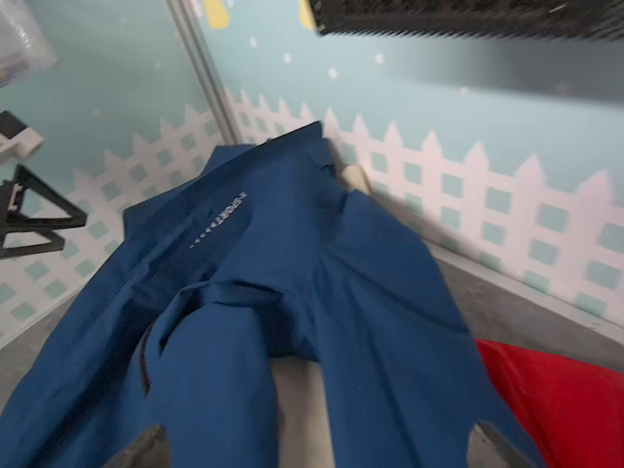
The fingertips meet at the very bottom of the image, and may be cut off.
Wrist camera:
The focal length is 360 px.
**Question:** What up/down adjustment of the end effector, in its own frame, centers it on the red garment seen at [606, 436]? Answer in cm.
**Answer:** down: 16.4 centimeters

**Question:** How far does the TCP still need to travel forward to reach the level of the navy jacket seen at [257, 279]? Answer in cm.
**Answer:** approximately 25.4 centimeters

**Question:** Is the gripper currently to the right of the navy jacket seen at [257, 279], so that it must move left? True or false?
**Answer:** true

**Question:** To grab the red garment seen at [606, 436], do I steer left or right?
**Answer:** right

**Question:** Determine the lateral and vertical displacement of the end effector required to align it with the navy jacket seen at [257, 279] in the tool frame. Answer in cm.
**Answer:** left: 6.6 centimeters and down: 10.5 centimeters

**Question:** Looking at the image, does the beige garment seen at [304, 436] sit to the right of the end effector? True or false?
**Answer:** false

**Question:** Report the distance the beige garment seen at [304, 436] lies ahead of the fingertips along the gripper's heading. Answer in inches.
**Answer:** approximately 5.4 inches

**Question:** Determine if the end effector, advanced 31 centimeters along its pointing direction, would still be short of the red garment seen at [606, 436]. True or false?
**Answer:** false

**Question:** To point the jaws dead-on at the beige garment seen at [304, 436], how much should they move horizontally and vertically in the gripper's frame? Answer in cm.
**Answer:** left: 1.4 centimeters and down: 17.5 centimeters

